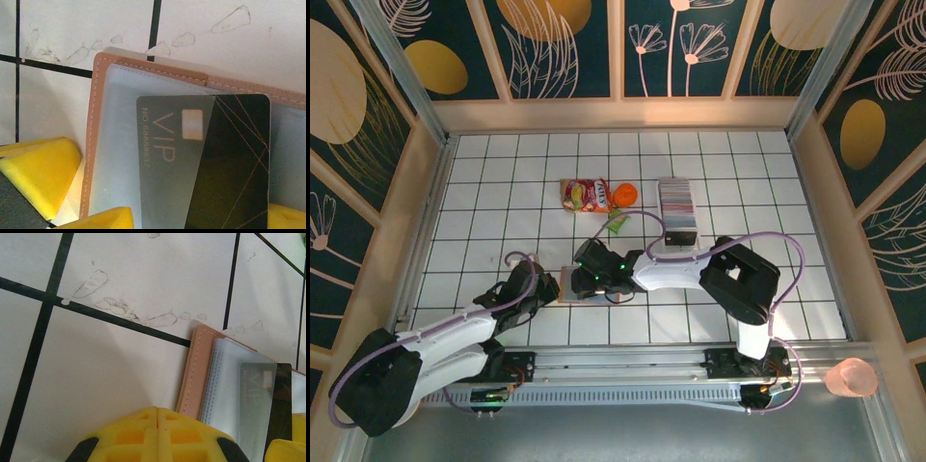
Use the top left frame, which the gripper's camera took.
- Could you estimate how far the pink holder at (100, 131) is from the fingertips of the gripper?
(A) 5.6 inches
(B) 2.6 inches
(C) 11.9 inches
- (B) 2.6 inches
